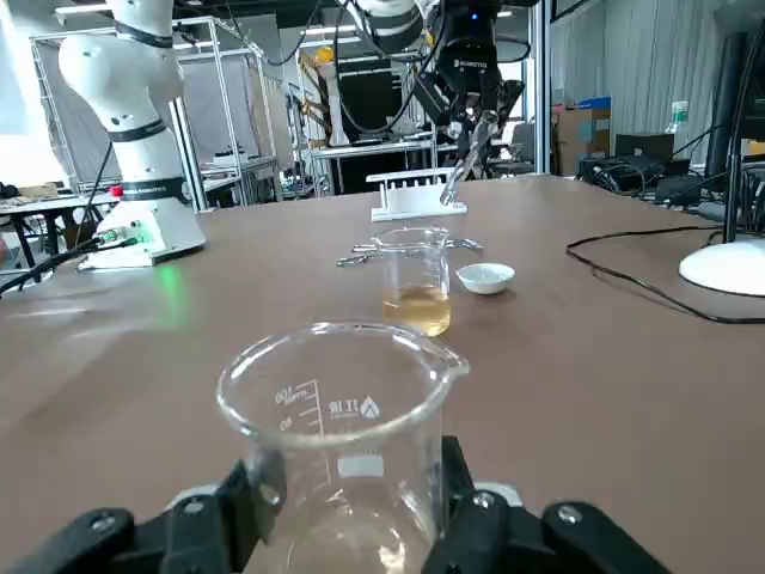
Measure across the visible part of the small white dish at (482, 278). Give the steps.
Actual size ~ 5.9 cm
Edges: (460, 279), (512, 279)
Size in pixels = 512 - 460 = 52 px
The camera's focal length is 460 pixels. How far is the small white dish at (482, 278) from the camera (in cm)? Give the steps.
Depth = focal length * actual size / size in pixels = 460 * 5.9 / 52 = 52.2 cm
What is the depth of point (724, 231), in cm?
55.3
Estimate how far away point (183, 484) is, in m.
0.294
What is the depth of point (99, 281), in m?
0.797
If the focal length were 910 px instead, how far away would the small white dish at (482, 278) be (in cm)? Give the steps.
Depth = focal length * actual size / size in pixels = 910 * 5.9 / 52 = 103.2 cm
